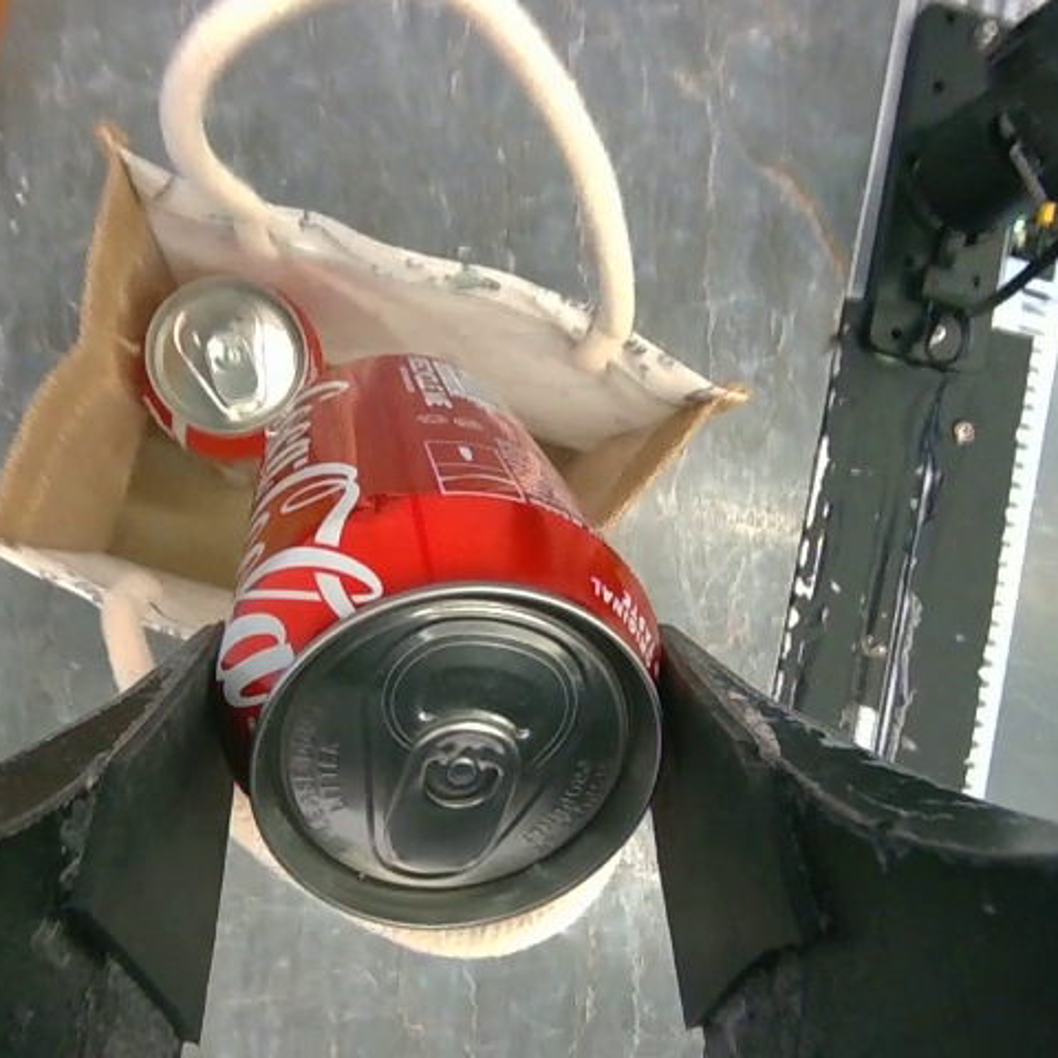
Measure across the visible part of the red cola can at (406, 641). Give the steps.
Physical size ≈ 5.8 cm
Opposite edges: (223, 645), (654, 636)
Size in the image = √((654 − 223)² + (645 − 636)²) = 431 px
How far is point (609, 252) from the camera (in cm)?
23.2
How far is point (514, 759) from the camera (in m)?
0.111
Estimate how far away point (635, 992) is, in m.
0.419
